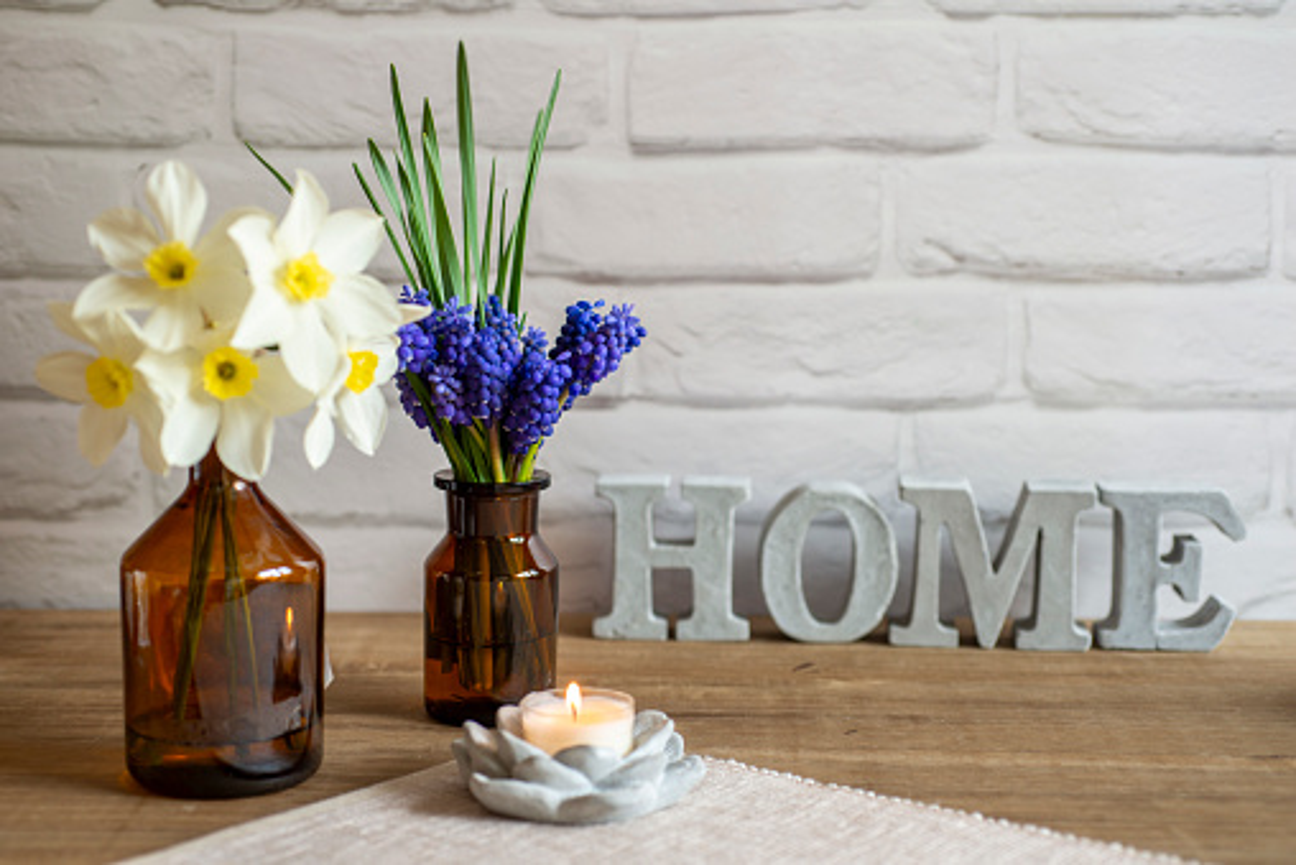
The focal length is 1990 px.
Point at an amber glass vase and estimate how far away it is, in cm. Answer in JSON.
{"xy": [223, 644], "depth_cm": 71.0}
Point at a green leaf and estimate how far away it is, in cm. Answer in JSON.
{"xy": [468, 167], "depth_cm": 81.3}
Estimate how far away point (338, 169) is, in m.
0.995
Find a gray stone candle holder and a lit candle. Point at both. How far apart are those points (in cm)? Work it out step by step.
Gray stone candle holder: at (575, 771), depth: about 69.4 cm
Lit candle: at (580, 720), depth: about 70.8 cm
Difference across the image: about 1.6 cm
Depth difference = 70.8 - 69.4 = 1.4 cm
Straight-line distance = sqrt(difference across the image^2 + depth difference^2) = sqrt(1.6^2 + 1.4^2) = 2.1 cm
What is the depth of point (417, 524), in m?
1.018
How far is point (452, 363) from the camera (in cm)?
77.8
